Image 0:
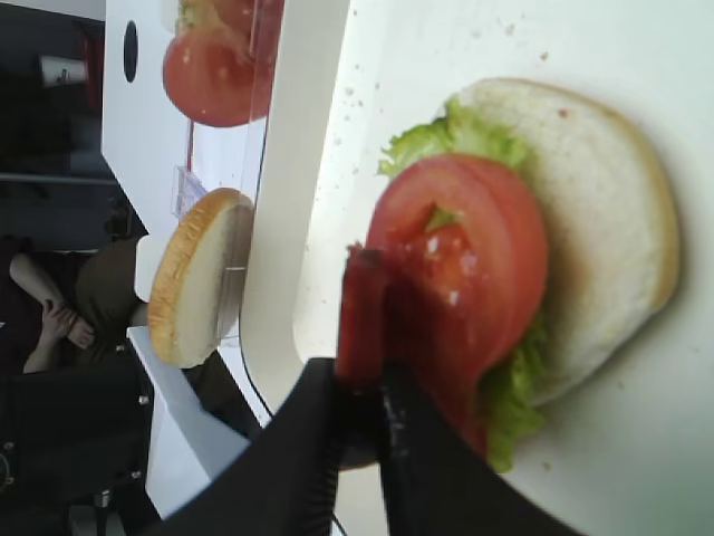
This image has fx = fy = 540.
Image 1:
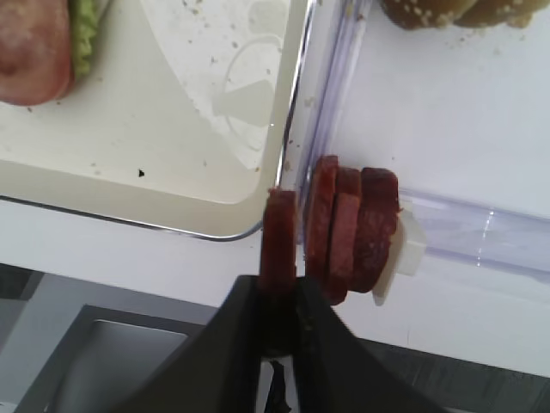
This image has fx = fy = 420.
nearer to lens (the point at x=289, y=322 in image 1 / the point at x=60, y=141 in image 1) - The point at x=289, y=322 in image 1
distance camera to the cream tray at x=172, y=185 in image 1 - 9 in
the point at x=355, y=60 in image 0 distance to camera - 9 in
